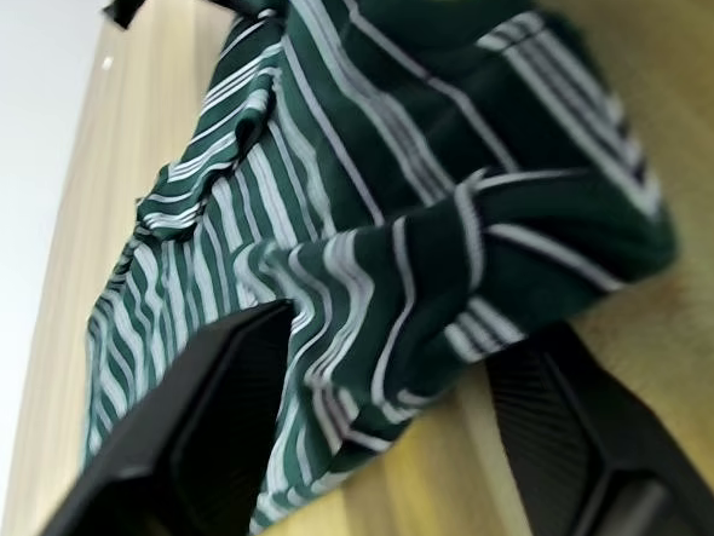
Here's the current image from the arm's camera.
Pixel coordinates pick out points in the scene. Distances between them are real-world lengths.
The spot at [628, 351] lies at a distance from the spot at [464, 483] of about 51 mm.
Of the spot at [600, 381] and the spot at [136, 255], the one sitting further away is the spot at [136, 255].
Relative to the camera, the spot at [678, 34] sits at a depth of 91 mm.
